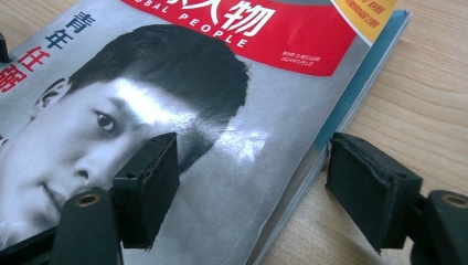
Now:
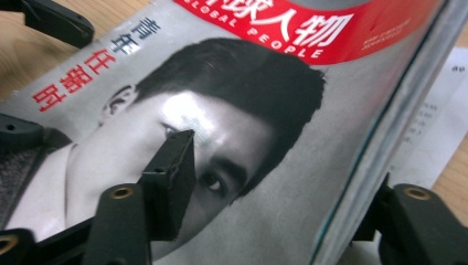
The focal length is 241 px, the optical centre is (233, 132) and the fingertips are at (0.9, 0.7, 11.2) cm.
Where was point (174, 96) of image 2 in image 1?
[107, 84]
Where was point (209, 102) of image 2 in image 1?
[141, 87]
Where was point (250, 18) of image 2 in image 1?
[181, 3]
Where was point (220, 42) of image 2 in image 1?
[152, 29]
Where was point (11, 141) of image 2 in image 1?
out of view
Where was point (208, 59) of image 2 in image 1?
[140, 45]
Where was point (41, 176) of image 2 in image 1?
out of view
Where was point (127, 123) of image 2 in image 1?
[60, 114]
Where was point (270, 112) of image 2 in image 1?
[199, 94]
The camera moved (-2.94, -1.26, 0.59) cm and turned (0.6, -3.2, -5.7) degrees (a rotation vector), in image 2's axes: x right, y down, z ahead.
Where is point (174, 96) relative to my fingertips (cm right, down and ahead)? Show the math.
Match in image 1: (107, 84)
Lens distortion: small
Corrected for the turn = (107, 84) rotated by (-0.6, 3.2, 5.7) degrees = (129, 77)
Parallax in x = 129 - 174 = -45 px
Pixels from centre = 129 - 233 = -104 px
Depth = (focal length × move right - pixels from centre × move ahead) / parallax = (241 × (-2.94) - (-104) × 0.59) / (-45) = (-708.54 - (-61.36)) / (-45) = -647.18 / (-45) = 14.4 cm
Right of the camera = (x - centre x) × depth / focal length = (174 - 233) × 14.4 / 241 = -3.5 cm
Down from the camera = (y - centre y) × depth / focal length = (96 - 132) × 14.4 / 241 = -2.2 cm
From the fingertips = (right, down, depth) - fingertips = (-3.5, -2.2, 14.4) - (0.9, 0.7, 11.2) = (-4.4, -2.9, 3.2) cm
Would the fingertips close on that exact spot? no
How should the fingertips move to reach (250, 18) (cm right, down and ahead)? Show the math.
Match in image 1: (181, 3)
Lens distortion: small
Corrected for the turn = (181, 3) rotated by (-0.6, 3.2, 5.7) degrees = (208, 4)
Parallax in x = 208 - 250 = -42 px
Pixels from centre = 208 - 233 = -25 px
Depth = (focal length × move right - pixels from centre × move ahead) / parallax = (241 × (-2.94) - (-25) × 0.59) / (-42) = (-708.54 - (-14.75)) / (-42) = -693.79 / (-42) = 16.5 cm
Right of the camera = (x - centre x) × depth / focal length = (250 - 233) × 16.5 / 241 = 1.2 cm
Down from the camera = (y - centre y) × depth / focal length = (18 - 132) × 16.5 / 241 = -7.8 cm
From the fingertips = (right, down, depth) - fingertips = (1.2, -7.8, 16.5) - (0.9, 0.7, 11.2) = (0.3, -8.5, 5.3) cm
Would the fingertips close on that exact spot? no
